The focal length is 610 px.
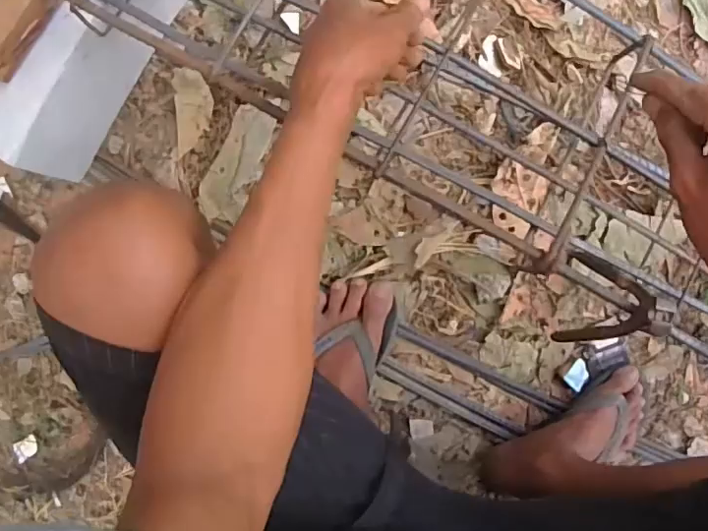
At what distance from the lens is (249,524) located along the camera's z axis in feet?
0.953

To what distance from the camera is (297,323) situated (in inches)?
13.35

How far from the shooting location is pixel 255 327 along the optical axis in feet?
1.072

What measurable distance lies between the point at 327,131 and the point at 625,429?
1.917ft

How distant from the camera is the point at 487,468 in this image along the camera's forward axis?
722 mm

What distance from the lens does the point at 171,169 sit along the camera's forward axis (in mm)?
736

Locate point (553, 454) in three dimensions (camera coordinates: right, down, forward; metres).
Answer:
(0.220, 0.219, 0.638)

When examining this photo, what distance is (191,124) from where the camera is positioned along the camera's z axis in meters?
0.724

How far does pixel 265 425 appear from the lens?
0.321 meters

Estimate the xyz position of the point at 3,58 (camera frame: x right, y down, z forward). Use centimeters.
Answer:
(-33.5, -18.0, 47.2)

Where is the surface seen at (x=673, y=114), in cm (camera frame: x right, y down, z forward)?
(18.7, -8.7, 31.2)

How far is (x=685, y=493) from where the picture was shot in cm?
43.3

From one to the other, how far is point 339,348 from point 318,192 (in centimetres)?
35.7

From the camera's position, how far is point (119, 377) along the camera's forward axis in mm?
348
